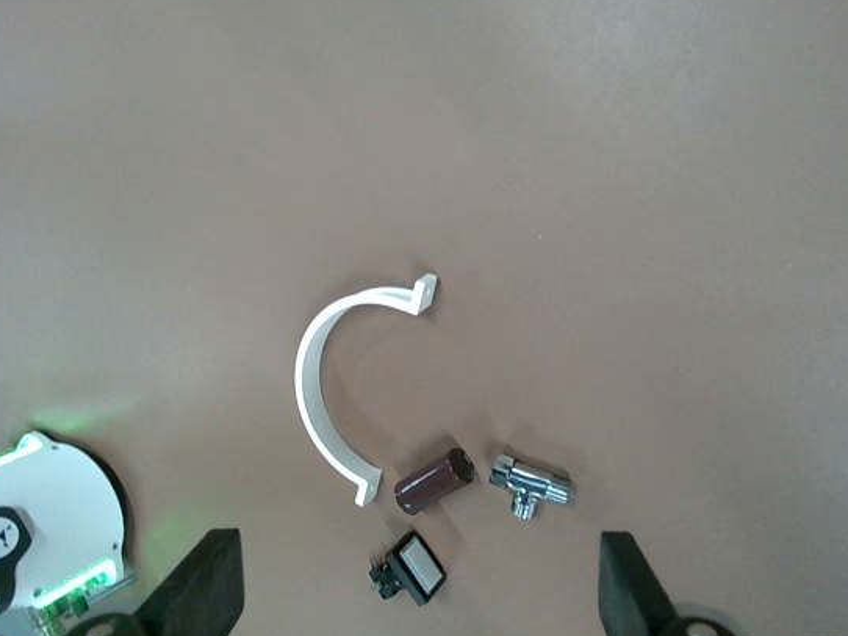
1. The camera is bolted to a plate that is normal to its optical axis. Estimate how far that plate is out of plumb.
63°.
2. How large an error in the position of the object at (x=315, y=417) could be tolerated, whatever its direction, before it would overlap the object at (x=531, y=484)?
8.9 cm.
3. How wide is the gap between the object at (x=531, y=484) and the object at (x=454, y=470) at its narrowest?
1.6 cm.
